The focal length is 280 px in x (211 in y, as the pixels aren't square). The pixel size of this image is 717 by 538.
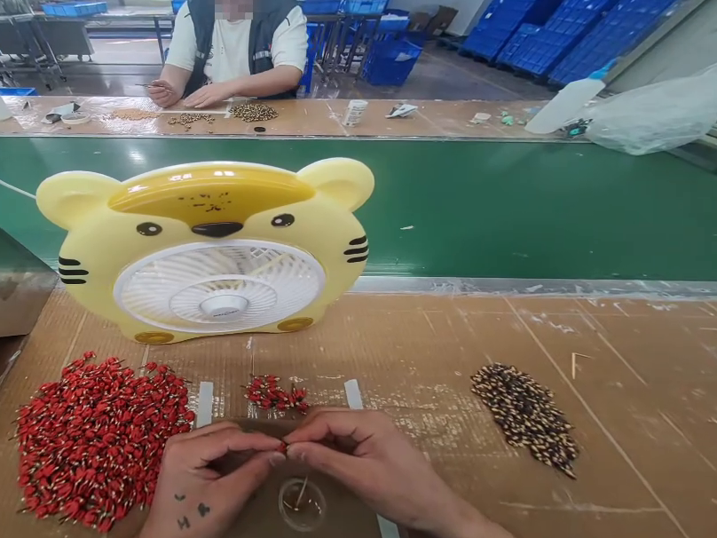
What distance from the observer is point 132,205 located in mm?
114

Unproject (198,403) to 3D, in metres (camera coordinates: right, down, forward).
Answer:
(-0.167, 0.202, 0.277)

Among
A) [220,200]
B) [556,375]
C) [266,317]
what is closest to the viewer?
[220,200]

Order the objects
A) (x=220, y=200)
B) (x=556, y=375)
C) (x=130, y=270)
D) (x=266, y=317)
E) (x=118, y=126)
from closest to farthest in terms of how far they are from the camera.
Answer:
1. (x=220, y=200)
2. (x=130, y=270)
3. (x=266, y=317)
4. (x=556, y=375)
5. (x=118, y=126)

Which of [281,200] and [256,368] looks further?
[256,368]

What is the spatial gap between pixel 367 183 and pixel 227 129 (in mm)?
785

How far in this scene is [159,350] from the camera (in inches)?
11.47

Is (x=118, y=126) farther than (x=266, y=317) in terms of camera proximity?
Yes

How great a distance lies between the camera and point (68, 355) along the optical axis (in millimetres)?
239

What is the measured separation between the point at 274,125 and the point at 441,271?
1.88 meters

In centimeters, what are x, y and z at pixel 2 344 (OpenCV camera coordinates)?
(-42.8, 13.4, 20.9)

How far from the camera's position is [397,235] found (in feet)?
6.91

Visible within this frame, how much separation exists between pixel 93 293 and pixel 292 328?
0.23 metres

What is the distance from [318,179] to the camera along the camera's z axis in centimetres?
17.0

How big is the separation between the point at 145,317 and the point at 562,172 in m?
1.52

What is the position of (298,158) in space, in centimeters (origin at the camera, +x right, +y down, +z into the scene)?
(-20.0, -53.0, 100.2)

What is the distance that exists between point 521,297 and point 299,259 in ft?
1.45

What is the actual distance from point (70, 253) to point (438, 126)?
1122 millimetres

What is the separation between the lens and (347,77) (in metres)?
3.24

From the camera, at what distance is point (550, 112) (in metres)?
1.07

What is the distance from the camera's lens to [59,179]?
0.323 feet

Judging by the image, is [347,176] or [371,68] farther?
[371,68]

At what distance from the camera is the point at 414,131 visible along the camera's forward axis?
929 millimetres
